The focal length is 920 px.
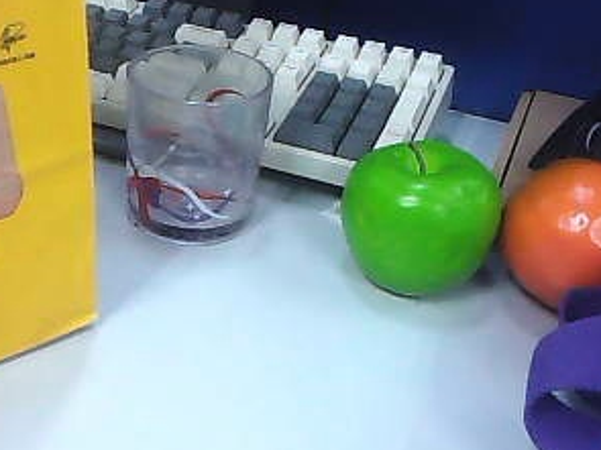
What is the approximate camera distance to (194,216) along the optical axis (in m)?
0.50

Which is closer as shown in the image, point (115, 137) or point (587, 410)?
point (587, 410)

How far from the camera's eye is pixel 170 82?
530 mm

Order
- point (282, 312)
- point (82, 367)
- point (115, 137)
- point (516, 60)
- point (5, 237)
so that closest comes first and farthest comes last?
point (5, 237) < point (82, 367) < point (282, 312) < point (115, 137) < point (516, 60)

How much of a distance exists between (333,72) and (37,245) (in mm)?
272

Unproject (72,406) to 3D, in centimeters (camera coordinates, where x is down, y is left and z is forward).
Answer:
(7.9, 9.9, 39.9)

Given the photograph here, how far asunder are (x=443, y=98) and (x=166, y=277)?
0.23m

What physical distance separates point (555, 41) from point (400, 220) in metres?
0.26

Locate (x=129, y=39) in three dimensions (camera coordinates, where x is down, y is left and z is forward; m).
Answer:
(-0.127, 0.117, 0.623)

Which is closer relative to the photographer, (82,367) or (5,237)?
(5,237)

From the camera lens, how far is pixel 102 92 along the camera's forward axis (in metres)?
0.58

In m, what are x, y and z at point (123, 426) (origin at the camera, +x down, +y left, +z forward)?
(0.085, 0.075, 0.393)

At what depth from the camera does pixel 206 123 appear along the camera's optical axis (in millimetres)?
469

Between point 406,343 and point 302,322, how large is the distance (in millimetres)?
51

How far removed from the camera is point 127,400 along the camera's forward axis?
0.41 m

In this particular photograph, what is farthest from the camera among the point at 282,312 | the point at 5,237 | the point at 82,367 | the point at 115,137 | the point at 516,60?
the point at 516,60

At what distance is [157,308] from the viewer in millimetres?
462

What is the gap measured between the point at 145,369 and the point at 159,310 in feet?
0.14

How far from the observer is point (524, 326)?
0.49 meters

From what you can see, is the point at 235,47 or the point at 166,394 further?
the point at 235,47

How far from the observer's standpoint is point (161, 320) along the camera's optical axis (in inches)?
17.92

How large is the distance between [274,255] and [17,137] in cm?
18.7

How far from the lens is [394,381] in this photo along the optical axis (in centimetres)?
44.1
